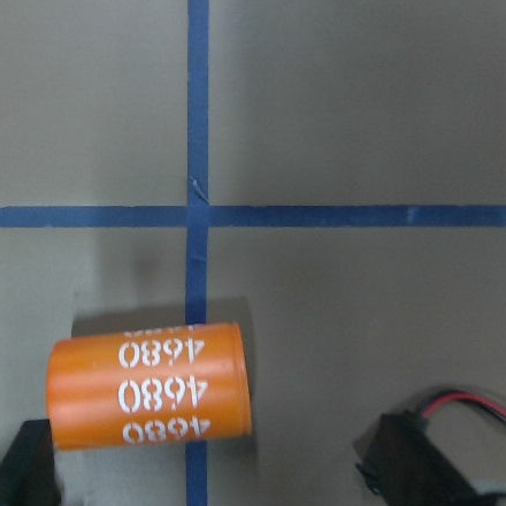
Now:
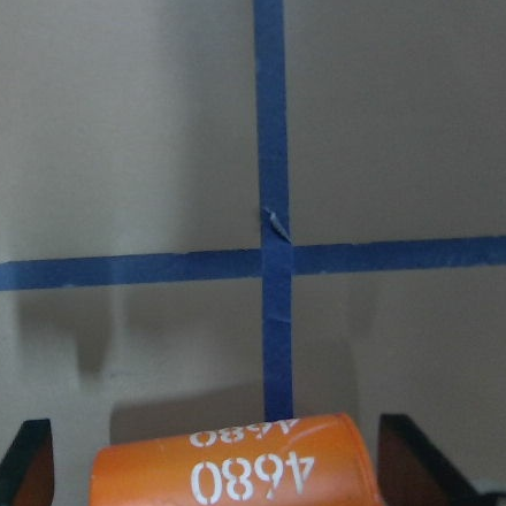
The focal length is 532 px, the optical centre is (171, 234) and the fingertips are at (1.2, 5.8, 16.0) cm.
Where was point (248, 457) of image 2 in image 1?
[159, 338]
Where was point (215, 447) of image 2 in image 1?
[140, 337]
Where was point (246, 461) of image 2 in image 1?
[158, 343]
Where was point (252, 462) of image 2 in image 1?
[162, 344]
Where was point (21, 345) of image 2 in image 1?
[11, 268]
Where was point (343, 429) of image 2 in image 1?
[230, 331]
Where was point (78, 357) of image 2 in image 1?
[52, 279]
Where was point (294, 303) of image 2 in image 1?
[209, 247]
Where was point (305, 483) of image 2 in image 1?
[195, 357]
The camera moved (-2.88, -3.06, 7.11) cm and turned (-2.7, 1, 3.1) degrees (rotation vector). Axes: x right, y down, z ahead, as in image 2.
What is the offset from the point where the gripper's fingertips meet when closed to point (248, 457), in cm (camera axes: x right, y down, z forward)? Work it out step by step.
Same point in image 1: (159, 338)
Lens distortion: small
Without the rotation = (159, 338) rotated by (2.7, -1, -3.1) degrees = (155, 313)
Shift in y = 313 - 457 = -144 px
Pixels from centre = 313 - 234 = 79 px
Depth = (focal length * move down - pixels from centre * move ahead) / shift = (532 * (-3.06) - 79 * 7.11) / (-144) = (-1627.92 - 561.69) / (-144) = -2189.61 / (-144) = 15.2 cm
Right of the camera = (x - centre x) * depth / focal length = (248 - 171) * 15.2 / 532 = 2.2 cm
Down from the camera = (y - centre y) * depth / focal length = (457 - 234) * 15.2 / 532 = 6.4 cm
From the fingertips = (right, down, depth) - fingertips = (2.2, 6.4, 15.2) - (1.2, 5.8, 16.0) = (1.0, 0.6, -0.8) cm
Between the fingers? yes
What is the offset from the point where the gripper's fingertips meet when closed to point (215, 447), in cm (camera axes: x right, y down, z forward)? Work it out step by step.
Same point in image 1: (140, 337)
Lens distortion: small
Without the rotation = (140, 337) rotated by (2.7, -1, -3.1) degrees = (136, 313)
Shift in y = 313 - 447 = -134 px
Pixels from centre = 313 - 234 = 79 px
Depth = (focal length * move down - pixels from centre * move ahead) / shift = (532 * (-3.06) - 79 * 7.11) / (-134) = (-1627.92 - 561.69) / (-134) = -2189.61 / (-134) = 16.3 cm
Right of the camera = (x - centre x) * depth / focal length = (215 - 171) * 16.3 / 532 = 1.3 cm
Down from the camera = (y - centre y) * depth / focal length = (447 - 234) * 16.3 / 532 = 6.5 cm
From the fingertips = (right, down, depth) - fingertips = (1.3, 6.5, 16.3) - (1.2, 5.8, 16.0) = (0.1, 0.7, 0.3) cm
Between the fingers? yes
